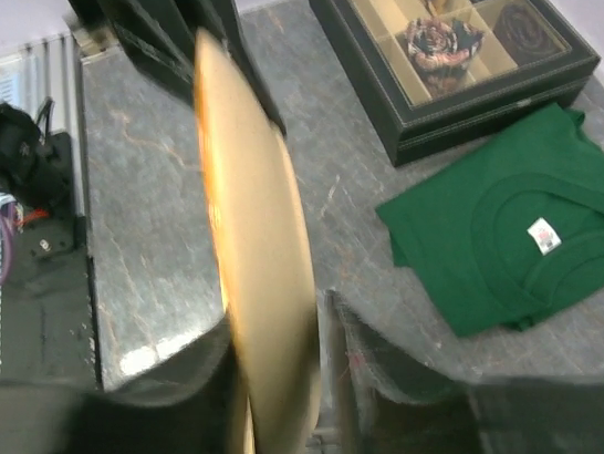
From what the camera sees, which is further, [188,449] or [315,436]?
[315,436]

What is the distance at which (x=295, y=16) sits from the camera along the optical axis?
2.274 ft

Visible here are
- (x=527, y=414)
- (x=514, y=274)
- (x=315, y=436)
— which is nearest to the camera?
(x=527, y=414)

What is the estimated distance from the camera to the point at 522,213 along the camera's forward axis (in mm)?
486

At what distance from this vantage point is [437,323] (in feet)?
1.533

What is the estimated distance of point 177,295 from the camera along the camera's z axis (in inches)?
20.28

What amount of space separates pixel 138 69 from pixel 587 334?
48.4 centimetres

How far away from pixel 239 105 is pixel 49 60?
2.417ft

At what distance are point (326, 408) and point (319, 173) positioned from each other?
0.286 metres

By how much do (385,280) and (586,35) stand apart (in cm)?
46.4

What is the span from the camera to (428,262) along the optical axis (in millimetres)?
481

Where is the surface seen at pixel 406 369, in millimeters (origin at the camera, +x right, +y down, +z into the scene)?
(20, 27, 82)

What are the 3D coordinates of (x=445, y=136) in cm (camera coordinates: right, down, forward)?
(17.3, -10.9, 52.6)

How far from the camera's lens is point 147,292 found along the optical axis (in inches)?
20.51

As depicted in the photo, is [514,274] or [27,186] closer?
[514,274]

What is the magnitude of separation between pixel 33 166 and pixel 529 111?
0.610 meters

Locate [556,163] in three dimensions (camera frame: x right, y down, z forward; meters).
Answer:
(0.299, -0.074, 0.507)

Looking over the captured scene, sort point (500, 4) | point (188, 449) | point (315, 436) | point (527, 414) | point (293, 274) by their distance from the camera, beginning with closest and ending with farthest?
point (527, 414), point (188, 449), point (293, 274), point (315, 436), point (500, 4)

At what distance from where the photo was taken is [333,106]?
23.95 inches

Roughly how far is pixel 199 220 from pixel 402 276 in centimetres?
26.2

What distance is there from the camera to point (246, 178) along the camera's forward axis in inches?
4.88

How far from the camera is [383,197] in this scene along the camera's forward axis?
540 millimetres

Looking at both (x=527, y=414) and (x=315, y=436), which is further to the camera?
(x=315, y=436)
